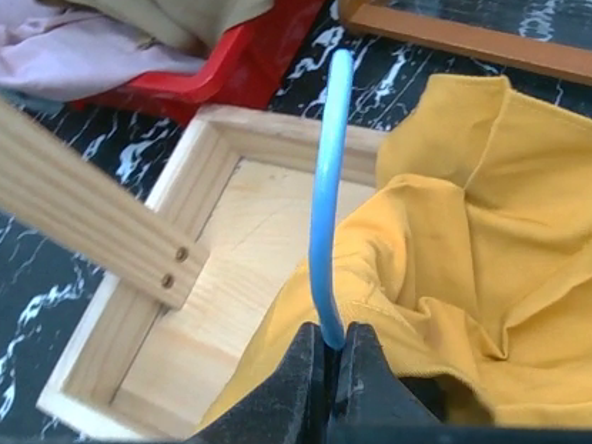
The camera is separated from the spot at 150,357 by 44 centimeters.
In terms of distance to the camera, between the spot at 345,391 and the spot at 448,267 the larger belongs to the spot at 448,267.
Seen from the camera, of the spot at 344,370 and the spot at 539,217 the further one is the spot at 539,217.
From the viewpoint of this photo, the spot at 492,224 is 31 centimeters away.
